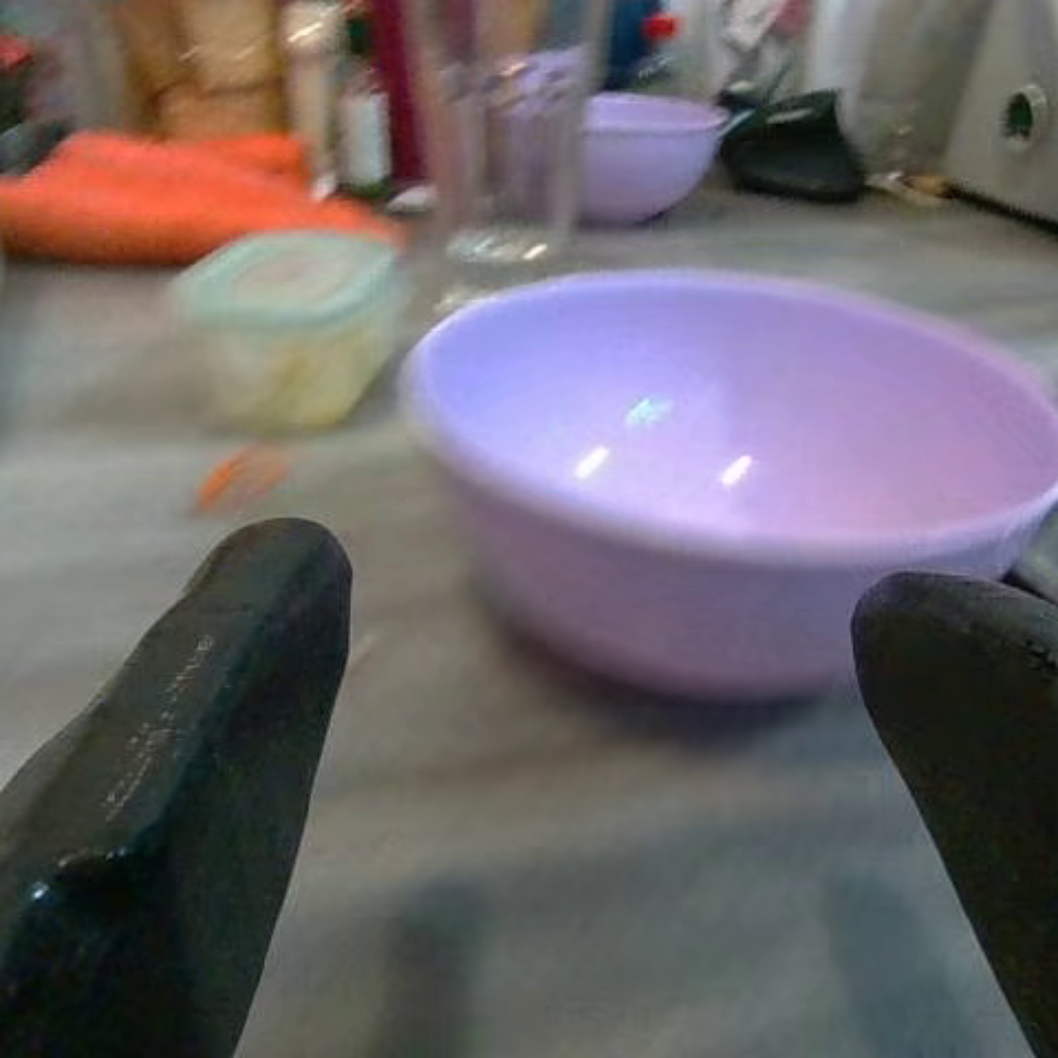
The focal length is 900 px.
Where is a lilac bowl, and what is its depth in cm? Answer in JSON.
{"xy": [691, 461], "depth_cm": 24.6}
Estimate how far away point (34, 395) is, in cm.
31.9
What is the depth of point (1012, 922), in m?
0.076
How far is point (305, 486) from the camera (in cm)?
27.4
